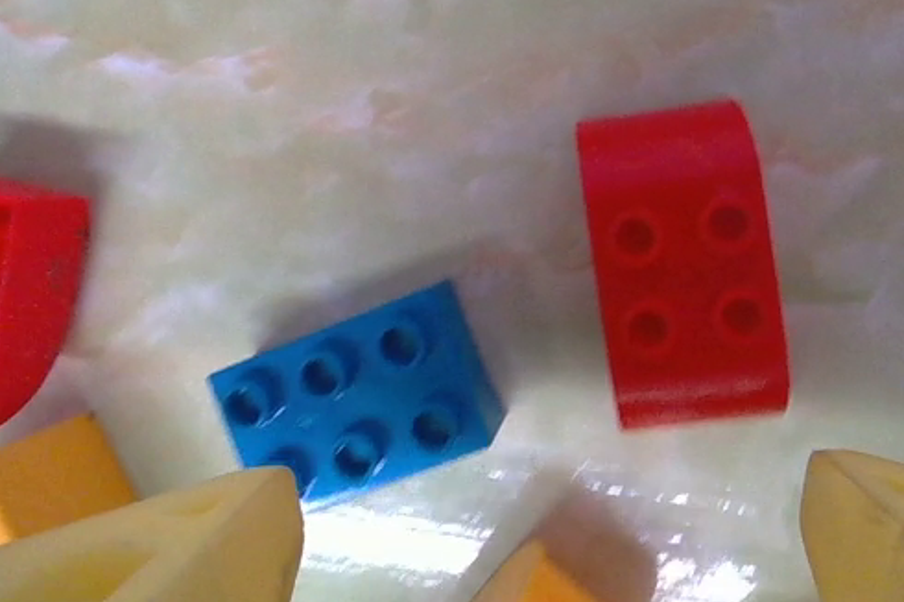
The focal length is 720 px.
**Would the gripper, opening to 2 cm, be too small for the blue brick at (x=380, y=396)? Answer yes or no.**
yes

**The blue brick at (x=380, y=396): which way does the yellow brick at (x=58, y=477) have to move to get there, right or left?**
right

